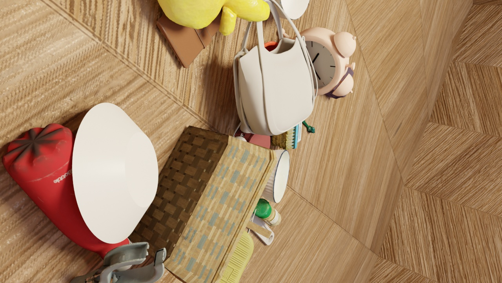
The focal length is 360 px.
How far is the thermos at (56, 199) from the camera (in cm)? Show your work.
Opposite edges: (29, 129), (103, 258)
Physical size across the line of sight ≈ 18.5 cm
Size in pixels = sqrt((103 - 29)^2 + (258 - 129)^2) = 149 px
Depth = focal length * physical size / size in pixels = 360 * 18.5 / 149 = 44.7 cm
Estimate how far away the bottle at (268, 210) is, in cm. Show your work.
Opposite edges: (256, 205), (280, 221)
Physical size across the line of sight ≈ 6.8 cm
Size in pixels = sqrt((280 - 256)^2 + (221 - 205)^2) = 29 px
Depth = focal length * physical size / size in pixels = 360 * 6.8 / 29 = 84.4 cm
